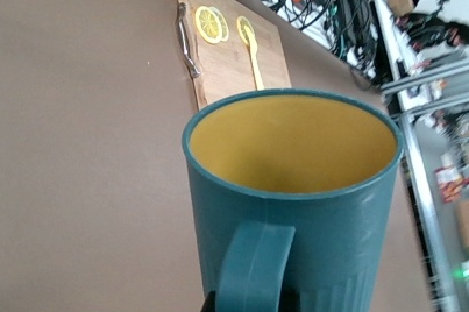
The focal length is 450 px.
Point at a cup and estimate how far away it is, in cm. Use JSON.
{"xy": [291, 168], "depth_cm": 20.9}
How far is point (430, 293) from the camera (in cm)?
172.0
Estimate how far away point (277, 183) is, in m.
0.211
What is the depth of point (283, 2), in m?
1.030
